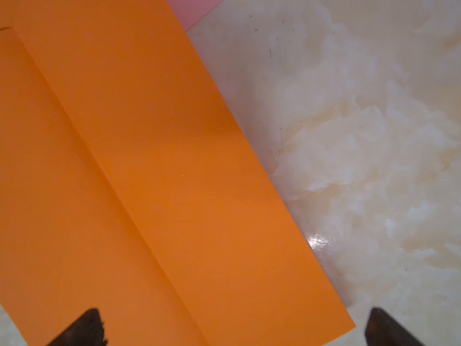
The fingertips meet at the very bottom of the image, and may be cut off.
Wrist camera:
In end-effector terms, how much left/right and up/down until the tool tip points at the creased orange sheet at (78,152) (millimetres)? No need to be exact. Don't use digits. one hundred sixteen millimetres to the left and fourteen millimetres up
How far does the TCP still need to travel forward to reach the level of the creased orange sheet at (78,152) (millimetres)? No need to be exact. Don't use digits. one hundred twenty-one millimetres
